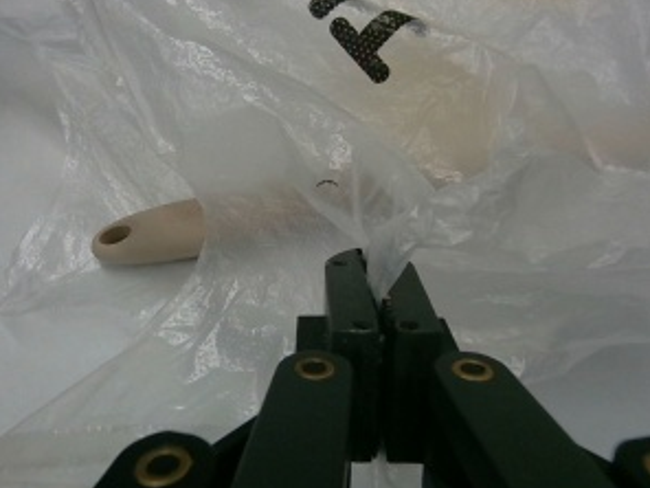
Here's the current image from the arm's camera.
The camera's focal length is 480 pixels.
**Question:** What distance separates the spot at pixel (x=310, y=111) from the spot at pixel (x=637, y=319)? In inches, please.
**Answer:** 4.9

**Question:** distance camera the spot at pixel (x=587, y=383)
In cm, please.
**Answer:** 14.1

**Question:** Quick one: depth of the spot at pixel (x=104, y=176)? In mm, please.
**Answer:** 201

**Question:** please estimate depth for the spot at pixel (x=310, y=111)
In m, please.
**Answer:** 0.167

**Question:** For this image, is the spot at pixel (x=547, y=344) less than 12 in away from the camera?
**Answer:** Yes

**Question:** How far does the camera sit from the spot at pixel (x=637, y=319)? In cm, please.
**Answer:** 14.7

